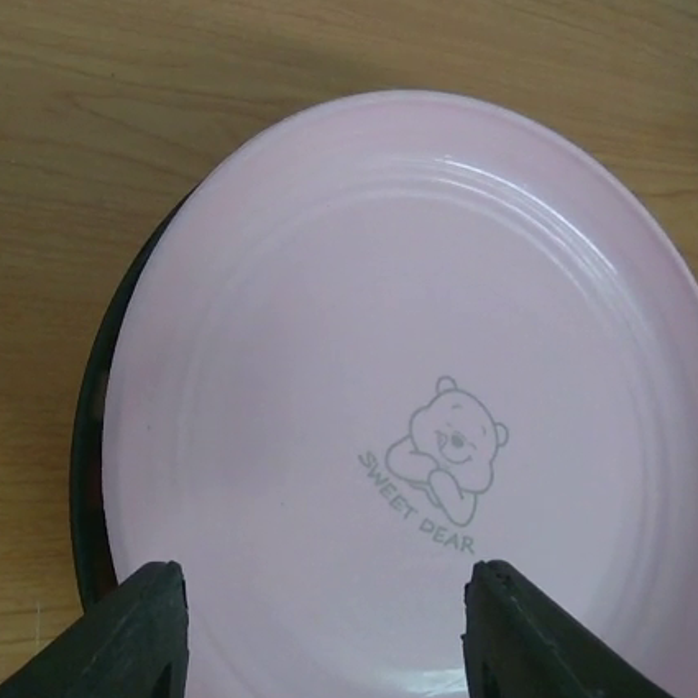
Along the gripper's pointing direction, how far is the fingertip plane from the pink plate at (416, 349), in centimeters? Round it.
11
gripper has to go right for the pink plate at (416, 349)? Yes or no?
Yes
